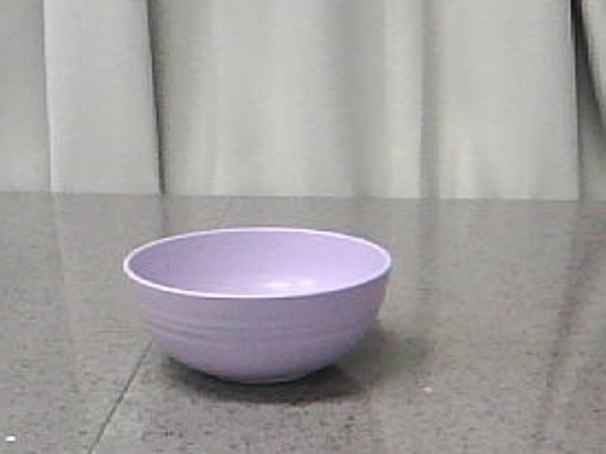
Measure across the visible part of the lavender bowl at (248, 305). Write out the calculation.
Real size: about 11.5 cm
Edge pixels: (139, 305), (380, 305)
Size in pixels = 380 - 139 = 241 px
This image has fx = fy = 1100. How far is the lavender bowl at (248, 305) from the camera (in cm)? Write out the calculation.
Depth = focal length * real size / size in pixels = 1100 * 11.5 / 241 = 52.5 cm
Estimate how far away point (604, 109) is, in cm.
101.1
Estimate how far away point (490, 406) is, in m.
0.540
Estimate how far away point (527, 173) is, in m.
1.022
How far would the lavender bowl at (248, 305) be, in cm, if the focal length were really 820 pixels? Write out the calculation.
Depth = focal length * real size / size in pixels = 820 * 11.5 / 241 = 39.1 cm
